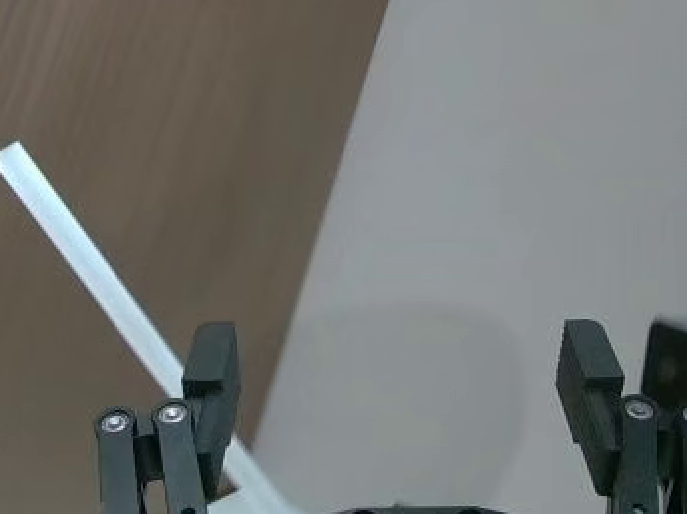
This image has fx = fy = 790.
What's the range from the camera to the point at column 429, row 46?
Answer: ~81.4 cm
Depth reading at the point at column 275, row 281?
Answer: ~80.5 cm
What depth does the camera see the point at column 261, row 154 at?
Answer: ~69.7 cm
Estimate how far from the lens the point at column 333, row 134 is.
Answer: ~81.8 cm
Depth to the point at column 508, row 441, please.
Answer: ~78.5 cm
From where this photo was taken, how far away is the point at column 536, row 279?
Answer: ~77.4 cm
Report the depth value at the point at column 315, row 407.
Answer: ~85.6 cm
